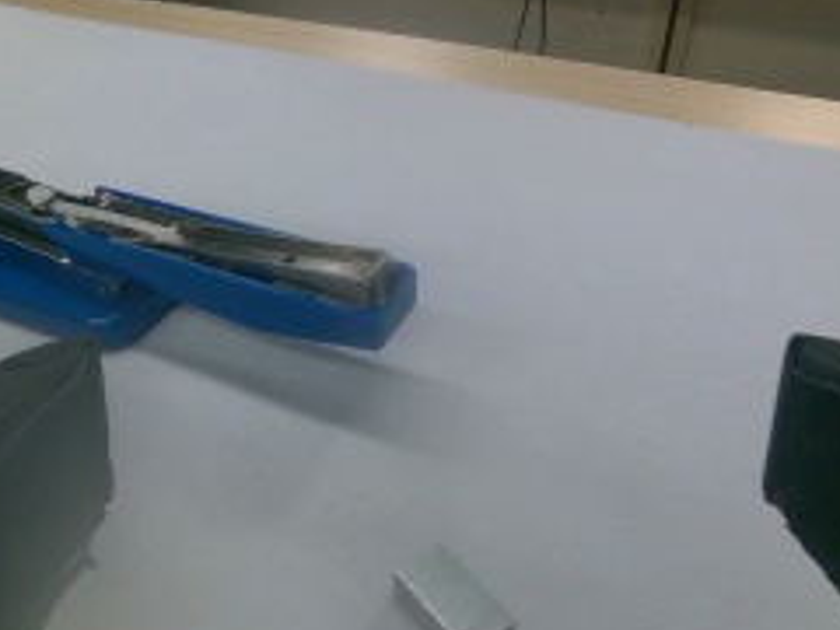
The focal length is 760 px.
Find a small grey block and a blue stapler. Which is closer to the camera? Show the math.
Small grey block: pixel (456, 607), depth ≈ 15.4 cm
Blue stapler: pixel (75, 264), depth ≈ 23.1 cm
Depths: 15.4 < 23.1
Closer to the camera: small grey block
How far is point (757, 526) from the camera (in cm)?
17.2
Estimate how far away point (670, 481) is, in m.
0.184
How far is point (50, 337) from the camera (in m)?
0.235
